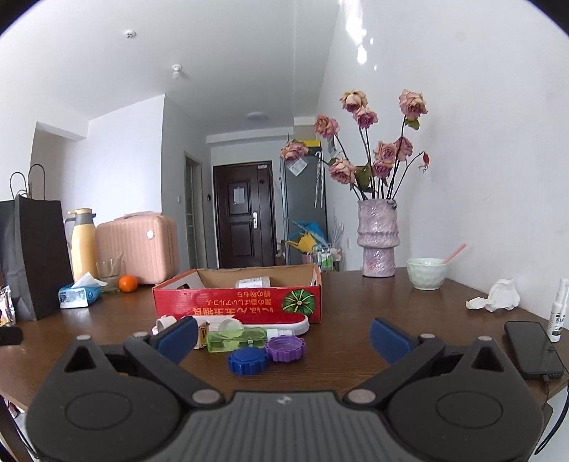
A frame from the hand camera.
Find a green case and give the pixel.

(236, 340)

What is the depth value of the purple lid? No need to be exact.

Roughly 13 in.

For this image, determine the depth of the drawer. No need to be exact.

I can't find the drawer in this picture.

